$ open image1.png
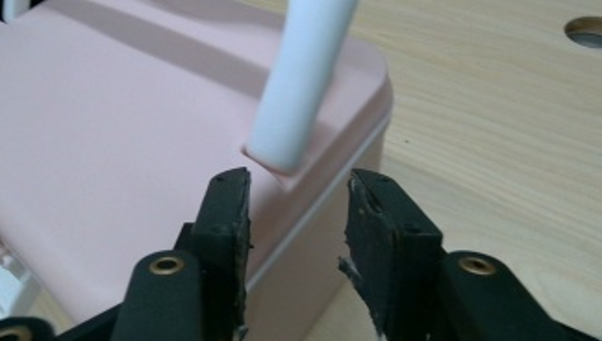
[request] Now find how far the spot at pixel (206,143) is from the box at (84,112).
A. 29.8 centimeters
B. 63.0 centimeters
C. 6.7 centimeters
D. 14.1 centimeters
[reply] C
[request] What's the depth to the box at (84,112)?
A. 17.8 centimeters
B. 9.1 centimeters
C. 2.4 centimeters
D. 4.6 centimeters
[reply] A
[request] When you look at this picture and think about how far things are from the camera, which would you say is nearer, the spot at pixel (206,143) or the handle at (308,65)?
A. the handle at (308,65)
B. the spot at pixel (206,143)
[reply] A
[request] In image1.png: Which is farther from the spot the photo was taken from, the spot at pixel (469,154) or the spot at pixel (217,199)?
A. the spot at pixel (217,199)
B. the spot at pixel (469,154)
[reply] B
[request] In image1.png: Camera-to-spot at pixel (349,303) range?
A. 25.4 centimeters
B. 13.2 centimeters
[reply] A
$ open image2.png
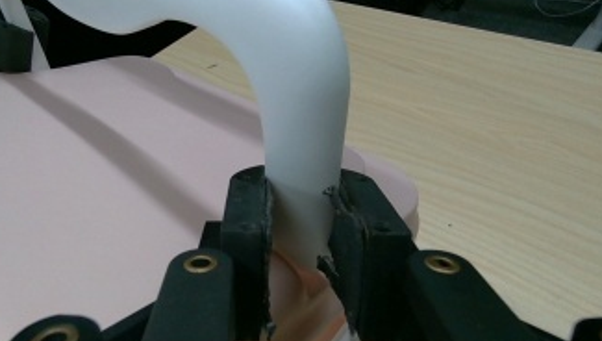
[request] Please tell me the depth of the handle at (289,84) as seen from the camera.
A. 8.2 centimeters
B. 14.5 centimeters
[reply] A
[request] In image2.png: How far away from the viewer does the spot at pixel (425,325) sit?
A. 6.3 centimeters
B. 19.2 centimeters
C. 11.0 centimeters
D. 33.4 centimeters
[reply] A
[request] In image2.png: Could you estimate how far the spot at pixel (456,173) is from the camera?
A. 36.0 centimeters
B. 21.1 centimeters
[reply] A
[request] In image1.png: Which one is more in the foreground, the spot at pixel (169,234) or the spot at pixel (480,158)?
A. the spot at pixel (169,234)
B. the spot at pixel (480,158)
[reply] A
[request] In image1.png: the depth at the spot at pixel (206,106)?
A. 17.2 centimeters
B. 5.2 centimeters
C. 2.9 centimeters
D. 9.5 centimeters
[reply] A
